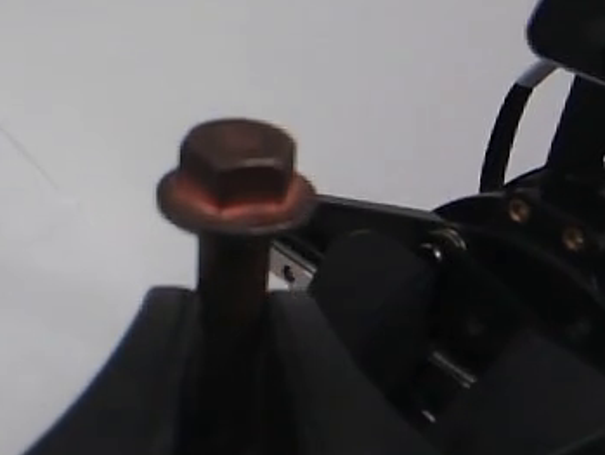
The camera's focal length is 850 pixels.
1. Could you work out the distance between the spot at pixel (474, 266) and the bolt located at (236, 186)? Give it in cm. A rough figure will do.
9
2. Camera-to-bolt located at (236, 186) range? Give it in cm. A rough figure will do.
10
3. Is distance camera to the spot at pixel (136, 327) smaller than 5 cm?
No.
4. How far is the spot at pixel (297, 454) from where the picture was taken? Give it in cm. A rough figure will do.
9
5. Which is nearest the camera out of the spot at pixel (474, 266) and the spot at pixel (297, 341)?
spot at pixel (297, 341)
